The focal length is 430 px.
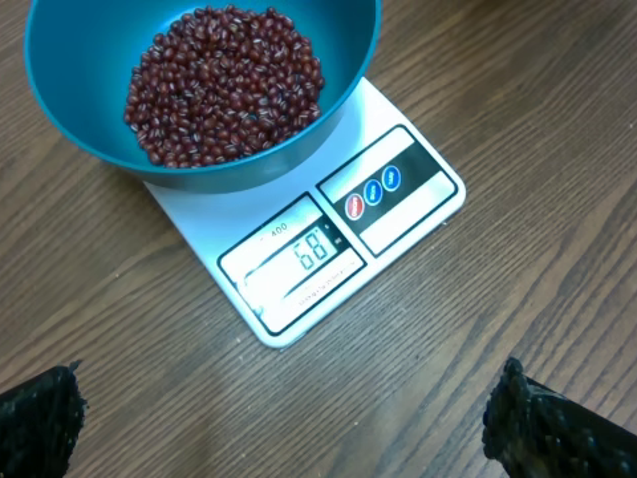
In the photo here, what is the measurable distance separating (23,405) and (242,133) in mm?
190

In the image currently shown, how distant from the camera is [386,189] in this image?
260 mm

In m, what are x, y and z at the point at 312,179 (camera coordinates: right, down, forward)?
(-0.004, -0.035, 0.258)

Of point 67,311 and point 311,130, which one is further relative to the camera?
point 67,311

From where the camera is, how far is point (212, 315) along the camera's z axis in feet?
0.83

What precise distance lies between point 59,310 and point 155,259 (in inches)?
2.61

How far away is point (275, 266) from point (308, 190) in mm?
49

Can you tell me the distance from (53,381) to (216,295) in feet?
0.58

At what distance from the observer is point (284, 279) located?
24.4cm

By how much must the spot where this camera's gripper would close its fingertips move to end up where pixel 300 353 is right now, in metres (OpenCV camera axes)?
(-0.004, 0.032, 0.153)

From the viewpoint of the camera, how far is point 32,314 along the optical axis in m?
0.25

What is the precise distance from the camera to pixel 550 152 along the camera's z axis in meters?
0.29

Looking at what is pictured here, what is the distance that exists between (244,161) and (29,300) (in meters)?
0.19

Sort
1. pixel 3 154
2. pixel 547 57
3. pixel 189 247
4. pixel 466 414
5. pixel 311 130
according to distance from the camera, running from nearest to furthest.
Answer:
1. pixel 311 130
2. pixel 466 414
3. pixel 189 247
4. pixel 3 154
5. pixel 547 57

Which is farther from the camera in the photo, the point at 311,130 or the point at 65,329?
the point at 65,329

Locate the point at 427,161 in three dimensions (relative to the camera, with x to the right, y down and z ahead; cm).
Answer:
(6.6, -4.7, 26.6)

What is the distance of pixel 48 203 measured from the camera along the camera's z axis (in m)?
0.28

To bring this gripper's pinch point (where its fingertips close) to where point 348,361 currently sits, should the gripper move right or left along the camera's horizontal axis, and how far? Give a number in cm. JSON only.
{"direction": "right", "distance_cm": 2.4}

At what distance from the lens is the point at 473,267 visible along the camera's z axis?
0.26 meters

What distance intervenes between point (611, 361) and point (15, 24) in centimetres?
47.5

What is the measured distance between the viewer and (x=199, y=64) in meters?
0.25

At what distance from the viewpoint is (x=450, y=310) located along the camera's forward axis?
0.840 ft

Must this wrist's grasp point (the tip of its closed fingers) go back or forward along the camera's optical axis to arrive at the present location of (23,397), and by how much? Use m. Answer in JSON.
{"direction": "back", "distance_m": 0.021}

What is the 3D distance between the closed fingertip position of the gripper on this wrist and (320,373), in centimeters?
15.5

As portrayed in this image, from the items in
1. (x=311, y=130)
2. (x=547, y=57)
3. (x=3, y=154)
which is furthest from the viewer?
(x=547, y=57)

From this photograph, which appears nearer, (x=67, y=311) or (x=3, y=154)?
(x=67, y=311)

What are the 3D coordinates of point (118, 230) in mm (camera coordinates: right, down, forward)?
(-129, -6, 271)
